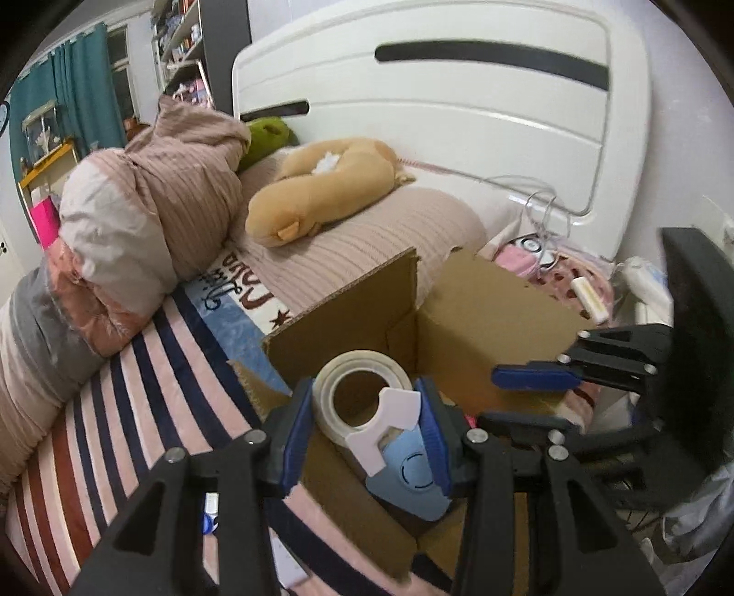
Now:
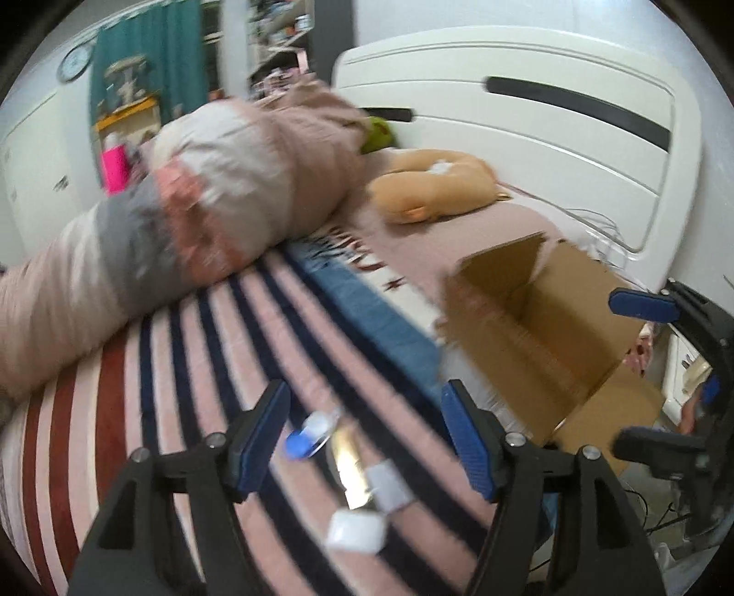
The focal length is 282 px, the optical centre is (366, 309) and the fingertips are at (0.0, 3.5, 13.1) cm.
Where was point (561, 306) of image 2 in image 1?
[456, 339]
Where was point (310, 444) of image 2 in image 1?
[207, 522]
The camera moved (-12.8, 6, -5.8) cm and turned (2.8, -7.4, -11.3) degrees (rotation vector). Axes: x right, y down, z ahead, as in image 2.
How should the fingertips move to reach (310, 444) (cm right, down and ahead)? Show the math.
In image 1: (207, 522)
Lens distortion: too large to triangulate
Depth ≈ 26.8 cm
Right of the camera ≈ -5.9 cm
Down from the camera ≈ 14.2 cm
Offset = (right, down, depth) − fingertips = (-5.9, 14.2, 26.8) − (0.0, 3.5, 13.1) = (-5.9, 10.7, 13.7) cm
Is that point where the fingertips would close? no
